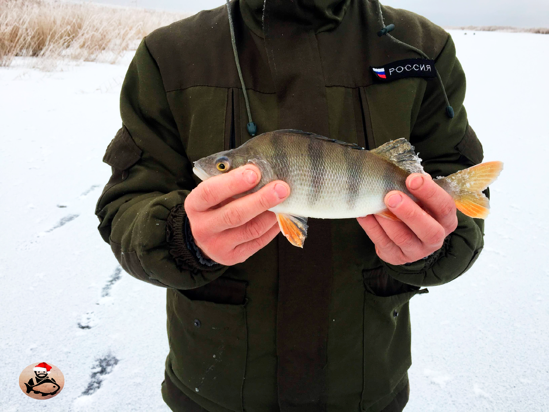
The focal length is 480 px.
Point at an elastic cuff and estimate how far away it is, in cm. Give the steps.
Pixel: (185, 243)
Opposite edges: (169, 211), (198, 269)
Span in pixels = sqrt((198 - 169)**2 + (269 - 211)**2) = 65 px
Actual span ~ 7.9 cm
Distance = focal length * actual span / span in pixels = 480 * 7.9 / 65 = 58.3 cm
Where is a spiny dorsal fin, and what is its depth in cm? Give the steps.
Pixel: (319, 137)
Opposite edges: (272, 132), (363, 147)
Span in pixels = sqrt((363 - 272)**2 + (147 - 132)**2) = 92 px
Actual span ~ 10.7 cm
Distance = focal length * actual span / span in pixels = 480 * 10.7 / 92 = 55.8 cm
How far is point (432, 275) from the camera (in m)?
0.619
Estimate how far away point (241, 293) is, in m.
0.630
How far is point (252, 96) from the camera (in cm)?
62.4
